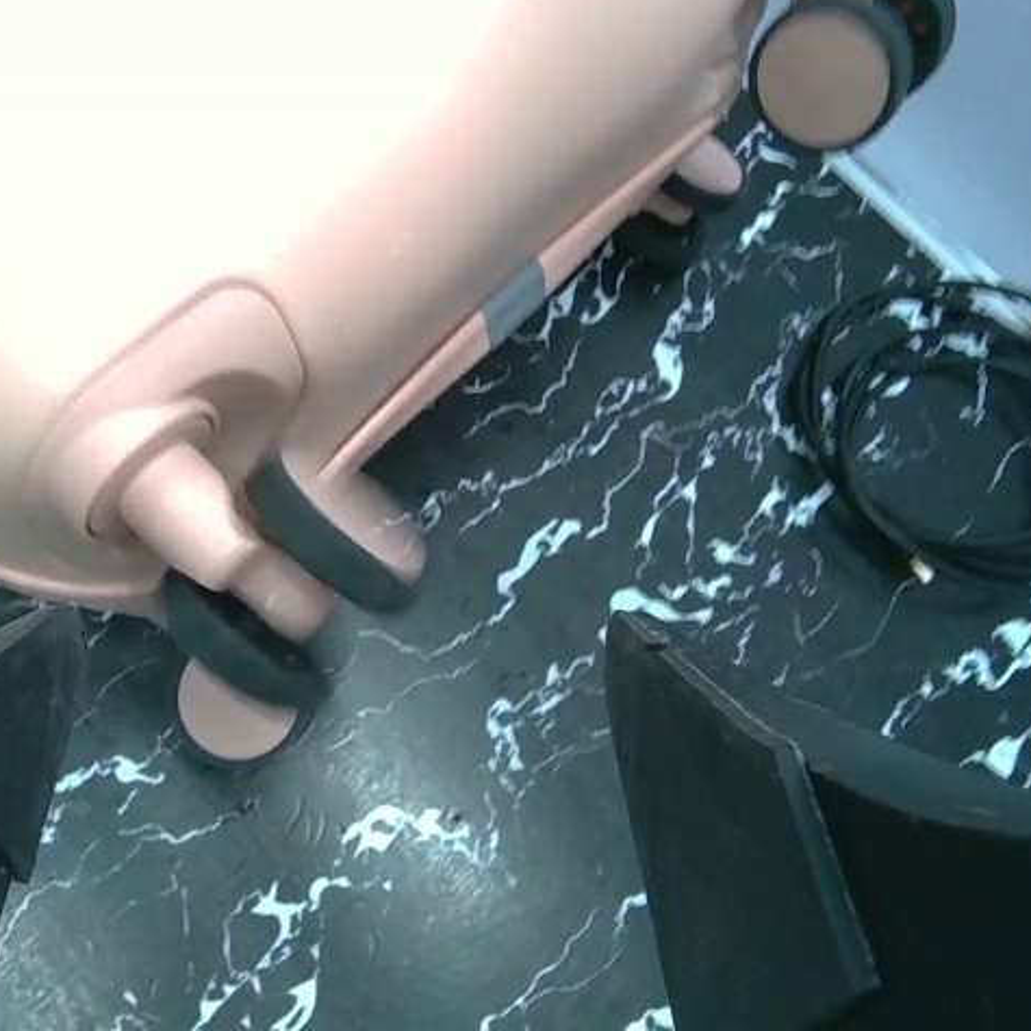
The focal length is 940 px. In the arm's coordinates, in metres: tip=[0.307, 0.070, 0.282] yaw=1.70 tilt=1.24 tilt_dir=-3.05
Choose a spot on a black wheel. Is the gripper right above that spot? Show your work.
Black wheel: pixel (268, 667)
Spot straight below the gripper: (286, 785)
Offset right in the picture ≈ -0.010 m
Offset up in the picture ≈ 0.015 m
Picture right, in the arm's axes = (cos(yaw), sin(yaw)) = (cos(1.70), sin(1.70)) = (-0.129, 0.992)
Picture up, in the arm's axes = (-sin(yaw), cos(yaw)) = (-0.992, -0.129)
Move = offset right * picture right + offset up * picture up = -0.010 * (-0.129, 0.992) + 0.015 * (-0.992, -0.129) = (-0.014, -0.012) m
New position = tip + move = (0.307, 0.070) + (-0.014, -0.012) = (0.293, 0.058) m
Distance to move = sqrt((-0.014)^2 + (-0.012)^2) = 0.018 m
Lined up (within 0.02 m)? 0.018 < 0.02, so yes
